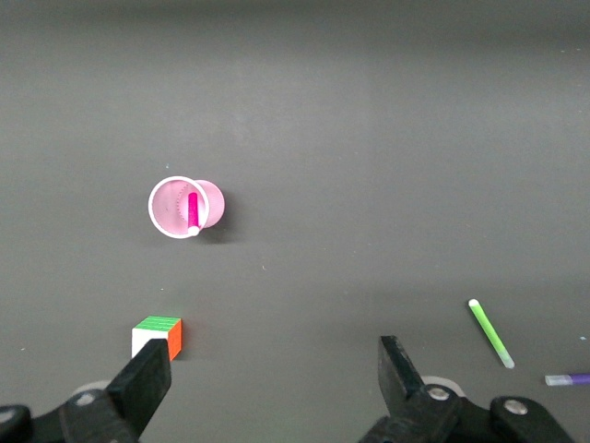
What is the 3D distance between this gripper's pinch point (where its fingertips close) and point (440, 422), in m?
0.09

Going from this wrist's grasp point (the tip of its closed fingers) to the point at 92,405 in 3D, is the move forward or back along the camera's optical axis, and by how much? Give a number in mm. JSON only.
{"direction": "back", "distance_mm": 62}

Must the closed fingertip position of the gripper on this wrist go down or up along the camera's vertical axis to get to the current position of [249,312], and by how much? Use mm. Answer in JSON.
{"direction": "down", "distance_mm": 90}

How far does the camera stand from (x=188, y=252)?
0.62 meters

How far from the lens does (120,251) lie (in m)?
0.63

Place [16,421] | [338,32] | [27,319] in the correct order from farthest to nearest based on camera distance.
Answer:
[27,319] → [338,32] → [16,421]

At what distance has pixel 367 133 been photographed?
22.80 inches

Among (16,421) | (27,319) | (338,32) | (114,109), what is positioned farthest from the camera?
(27,319)

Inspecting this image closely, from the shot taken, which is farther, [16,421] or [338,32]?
[338,32]

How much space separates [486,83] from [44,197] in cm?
77.1

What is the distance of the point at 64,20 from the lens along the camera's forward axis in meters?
0.59

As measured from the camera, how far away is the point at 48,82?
0.61 meters

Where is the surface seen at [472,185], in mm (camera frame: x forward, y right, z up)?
(576, 283, 65)

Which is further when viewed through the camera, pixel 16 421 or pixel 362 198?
pixel 362 198

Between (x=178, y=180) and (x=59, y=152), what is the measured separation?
0.27 metres

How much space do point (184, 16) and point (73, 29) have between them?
0.634 ft

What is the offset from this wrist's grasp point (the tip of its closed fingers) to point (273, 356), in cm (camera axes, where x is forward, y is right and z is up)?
(46.8, -3.3, -17.0)

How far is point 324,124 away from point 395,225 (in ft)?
0.67

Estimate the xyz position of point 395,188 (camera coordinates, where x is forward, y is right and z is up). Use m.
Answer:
(0.585, 0.159, 0.060)

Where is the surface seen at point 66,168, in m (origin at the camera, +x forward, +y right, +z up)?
(0.621, -0.405, 0.100)

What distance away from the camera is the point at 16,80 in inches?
24.05

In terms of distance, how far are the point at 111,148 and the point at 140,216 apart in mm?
127

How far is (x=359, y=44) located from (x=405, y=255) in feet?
1.14

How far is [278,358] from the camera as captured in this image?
2.072 feet

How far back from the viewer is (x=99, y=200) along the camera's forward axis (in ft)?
2.05

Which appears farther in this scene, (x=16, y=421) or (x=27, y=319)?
(x=27, y=319)

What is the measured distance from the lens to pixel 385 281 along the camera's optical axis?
60.3cm
